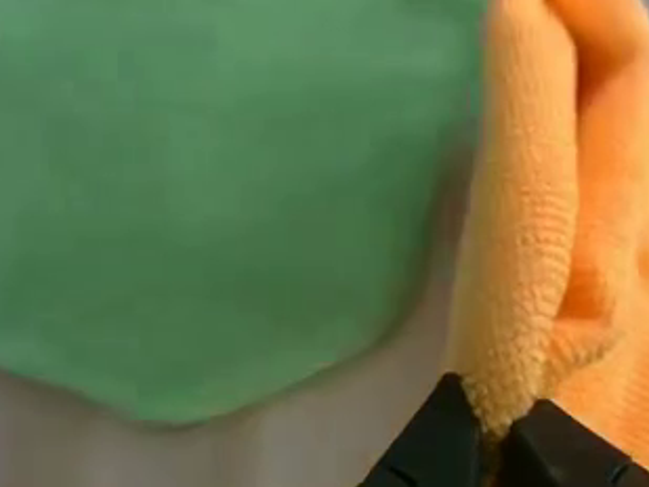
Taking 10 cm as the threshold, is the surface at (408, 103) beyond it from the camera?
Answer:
yes
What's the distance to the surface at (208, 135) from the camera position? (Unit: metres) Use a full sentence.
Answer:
The camera is separated from the surface at (208, 135) by 0.239 m.
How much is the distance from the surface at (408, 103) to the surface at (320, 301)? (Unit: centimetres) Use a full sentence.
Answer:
The direct distance between the surface at (408, 103) and the surface at (320, 301) works out to 8.5 cm.
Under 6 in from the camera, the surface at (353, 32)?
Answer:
no
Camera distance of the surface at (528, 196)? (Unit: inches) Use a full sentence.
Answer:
Measured from the camera, the surface at (528, 196) is 4.1 in away.
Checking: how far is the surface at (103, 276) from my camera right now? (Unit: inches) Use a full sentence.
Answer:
The estimated depth of the surface at (103, 276) from the camera is 8.3 in.
